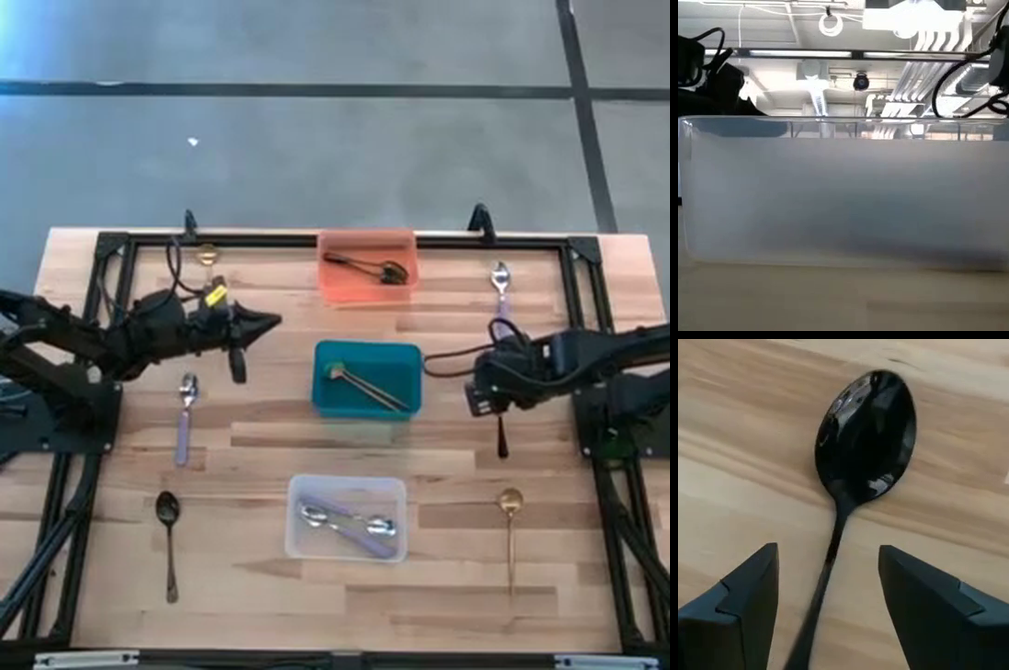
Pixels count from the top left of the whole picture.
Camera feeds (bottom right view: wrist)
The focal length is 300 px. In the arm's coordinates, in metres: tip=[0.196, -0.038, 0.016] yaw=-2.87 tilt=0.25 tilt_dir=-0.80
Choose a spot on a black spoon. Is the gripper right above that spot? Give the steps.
Black spoon: pixel (866, 431)
Going straight down, the gripper lands at: (838, 535)
Offset right in the image ≈ 0.011 m
Offset up in the image ≈ 0.046 m
Image right, in the arm's axes = (cos(yaw), sin(yaw)) = (cos(-2.87), sin(-2.87)) = (-0.963, -0.268)
Image up, in the arm's axes = (-sin(yaw), cos(yaw)) = (0.268, -0.963)
Move = offset right × image right + offset up × image up = 0.011 × (-0.963, -0.268) + 0.046 × (0.268, -0.963) = (0.002, -0.047) m
Goal = tip + move = (0.196, -0.038) + (0.002, -0.047) = (0.198, -0.085) m
Length of the move = √(0.002² + (-0.047)²) = 0.047 m
Lined up (within 0.02 m)? 0.047 ≥ 0.02, so no
